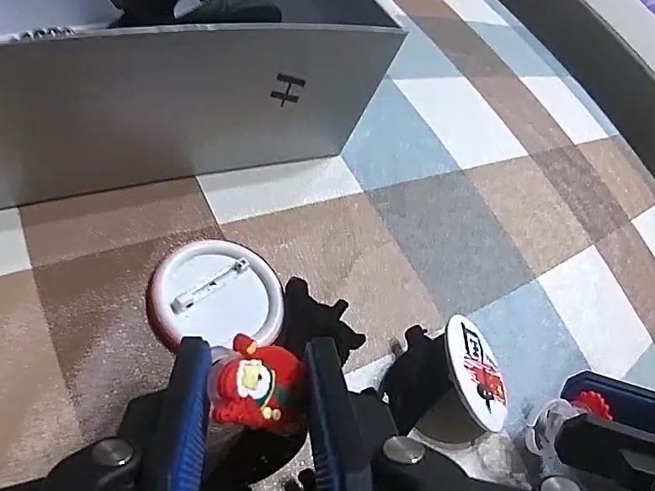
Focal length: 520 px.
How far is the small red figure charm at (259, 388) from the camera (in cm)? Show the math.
Actual span ≈ 1.9 cm
Endpoints: (254, 429), (266, 347)
Span in the image = √((266 - 254)² + (429 - 347)²) = 83 px
Depth = focal length · actual span / span in the image = 520 · 1.9 / 83 = 11.9 cm
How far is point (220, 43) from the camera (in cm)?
13.5
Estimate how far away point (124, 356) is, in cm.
14.0
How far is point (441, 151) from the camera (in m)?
0.238
